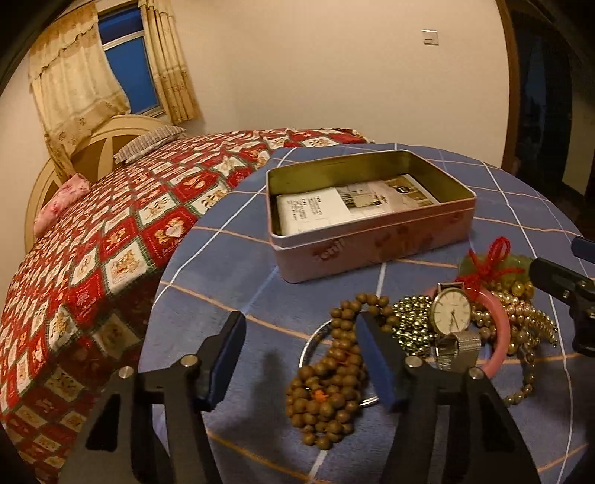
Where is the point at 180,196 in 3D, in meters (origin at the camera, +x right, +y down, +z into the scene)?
(-0.223, -0.113, 0.374)

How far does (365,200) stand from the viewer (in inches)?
10.44

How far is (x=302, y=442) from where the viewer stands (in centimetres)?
9.2

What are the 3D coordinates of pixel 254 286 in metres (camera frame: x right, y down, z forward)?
(-0.038, 0.025, 0.188)

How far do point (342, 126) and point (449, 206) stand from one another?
1.543 metres

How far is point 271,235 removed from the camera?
164mm

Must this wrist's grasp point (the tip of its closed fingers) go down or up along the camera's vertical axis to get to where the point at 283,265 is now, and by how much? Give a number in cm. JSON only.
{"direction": "up", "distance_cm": 2.8}

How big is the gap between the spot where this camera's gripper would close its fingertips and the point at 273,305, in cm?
4.7

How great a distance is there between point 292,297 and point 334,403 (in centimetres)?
9.4

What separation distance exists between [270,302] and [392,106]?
142.7cm

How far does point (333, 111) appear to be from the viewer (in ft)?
4.520

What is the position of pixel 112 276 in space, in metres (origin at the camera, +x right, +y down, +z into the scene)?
(-0.282, 0.030, 0.257)

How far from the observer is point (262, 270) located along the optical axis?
202 mm

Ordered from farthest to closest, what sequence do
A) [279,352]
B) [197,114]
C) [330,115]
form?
1. [197,114]
2. [330,115]
3. [279,352]

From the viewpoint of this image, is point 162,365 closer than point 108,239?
Yes

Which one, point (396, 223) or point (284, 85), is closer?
point (396, 223)

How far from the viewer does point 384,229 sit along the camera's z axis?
16.6 centimetres

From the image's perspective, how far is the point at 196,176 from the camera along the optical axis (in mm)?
425

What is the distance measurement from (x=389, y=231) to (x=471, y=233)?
117 millimetres

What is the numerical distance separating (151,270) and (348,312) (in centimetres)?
28.4

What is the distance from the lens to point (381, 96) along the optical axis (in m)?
1.076

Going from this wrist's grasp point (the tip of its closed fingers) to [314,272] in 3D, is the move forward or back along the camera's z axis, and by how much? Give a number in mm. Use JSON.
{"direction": "forward", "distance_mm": 52}

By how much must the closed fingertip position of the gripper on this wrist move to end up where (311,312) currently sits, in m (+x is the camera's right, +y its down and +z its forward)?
(0.009, 0.006, 0.034)

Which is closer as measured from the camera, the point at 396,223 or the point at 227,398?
the point at 227,398

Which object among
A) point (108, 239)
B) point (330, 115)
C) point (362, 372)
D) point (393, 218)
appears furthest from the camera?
point (330, 115)

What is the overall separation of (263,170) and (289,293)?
242mm

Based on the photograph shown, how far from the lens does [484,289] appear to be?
0.116m
